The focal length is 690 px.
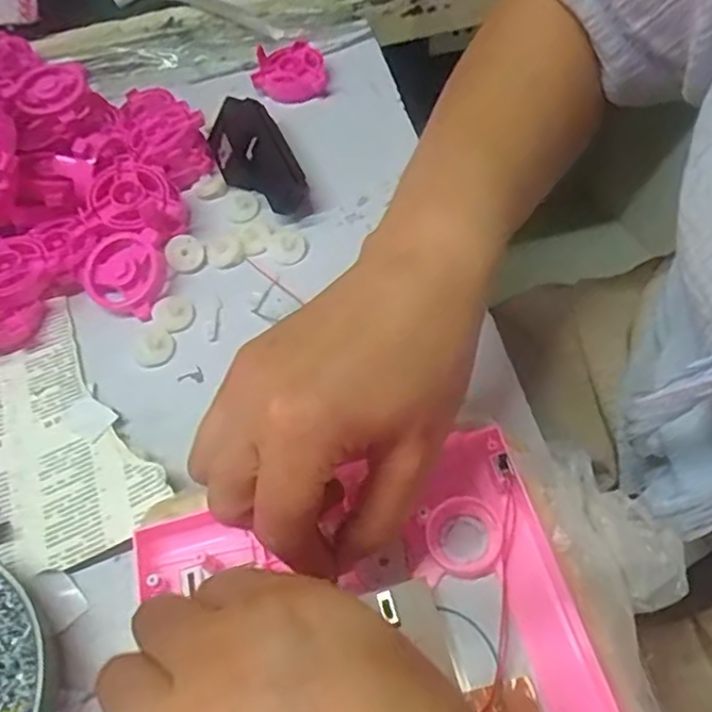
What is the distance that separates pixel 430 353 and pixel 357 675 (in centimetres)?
10.1

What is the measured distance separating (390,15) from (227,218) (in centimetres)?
24.0

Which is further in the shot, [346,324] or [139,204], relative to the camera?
[139,204]

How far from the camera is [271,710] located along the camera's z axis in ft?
0.59

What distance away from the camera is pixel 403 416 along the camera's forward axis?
0.741ft

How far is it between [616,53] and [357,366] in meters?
0.21

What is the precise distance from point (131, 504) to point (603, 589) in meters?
0.21

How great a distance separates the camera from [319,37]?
52.5cm

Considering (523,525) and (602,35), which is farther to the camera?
(602,35)

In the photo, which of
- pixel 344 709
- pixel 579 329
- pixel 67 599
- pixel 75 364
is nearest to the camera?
pixel 344 709

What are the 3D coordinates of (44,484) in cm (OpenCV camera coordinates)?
(-15.9, 6.5, 35.0)

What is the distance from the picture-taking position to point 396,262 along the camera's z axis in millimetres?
247

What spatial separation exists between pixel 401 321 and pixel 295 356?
38 millimetres

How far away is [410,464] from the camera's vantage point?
0.774ft

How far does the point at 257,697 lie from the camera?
0.18 m

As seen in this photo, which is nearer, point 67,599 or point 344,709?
point 344,709

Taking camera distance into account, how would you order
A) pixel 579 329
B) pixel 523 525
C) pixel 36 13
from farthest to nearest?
pixel 36 13 > pixel 579 329 > pixel 523 525

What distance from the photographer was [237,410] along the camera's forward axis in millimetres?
228

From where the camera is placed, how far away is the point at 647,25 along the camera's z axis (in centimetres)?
29.3

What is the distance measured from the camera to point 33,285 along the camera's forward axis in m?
0.40

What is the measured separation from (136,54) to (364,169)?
220 mm

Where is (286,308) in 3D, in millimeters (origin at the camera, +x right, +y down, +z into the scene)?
(-41, -28, 403)

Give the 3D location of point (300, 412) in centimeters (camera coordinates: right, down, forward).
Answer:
(-1.7, 1.8, 21.5)
